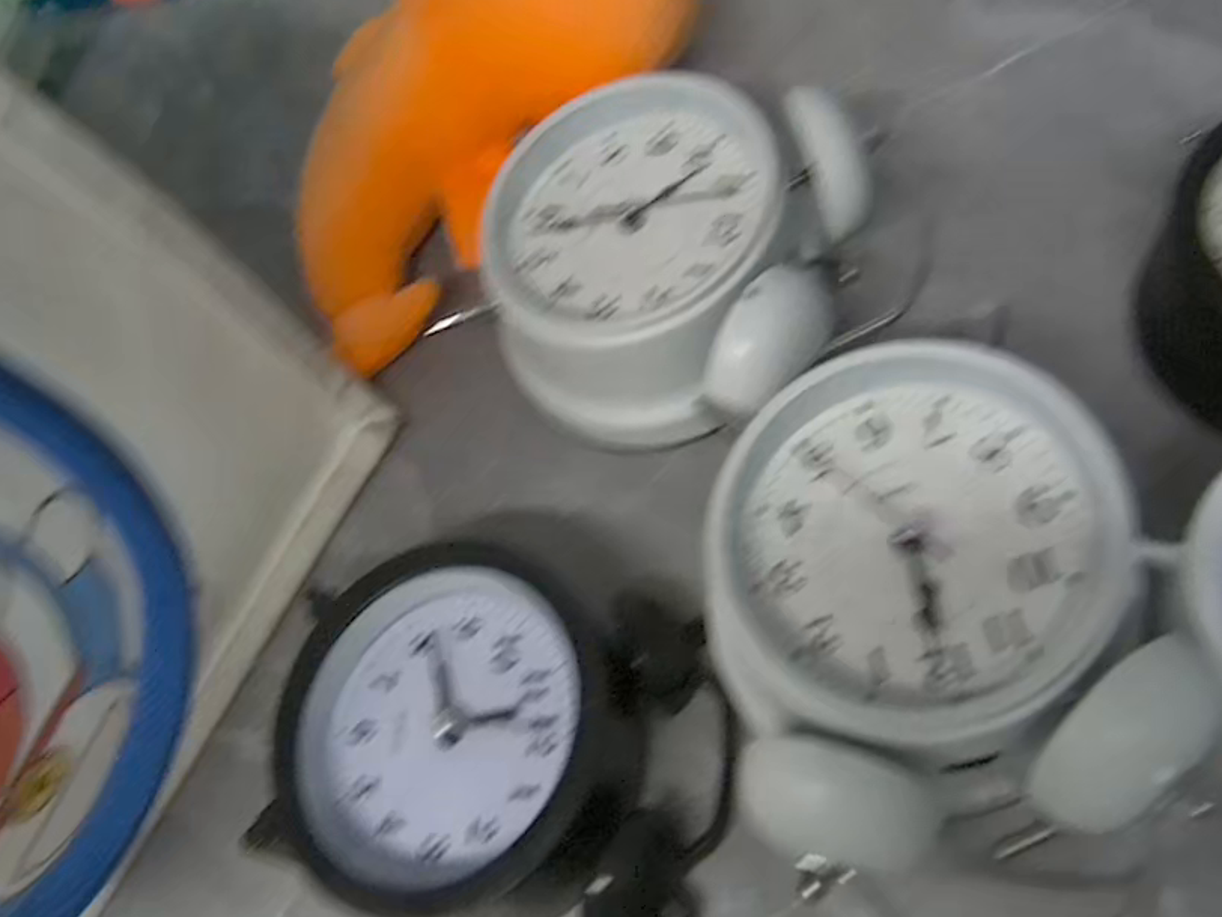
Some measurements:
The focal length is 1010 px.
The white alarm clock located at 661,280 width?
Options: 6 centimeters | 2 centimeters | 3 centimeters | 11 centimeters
11 centimeters
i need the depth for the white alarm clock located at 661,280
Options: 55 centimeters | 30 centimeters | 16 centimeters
30 centimeters
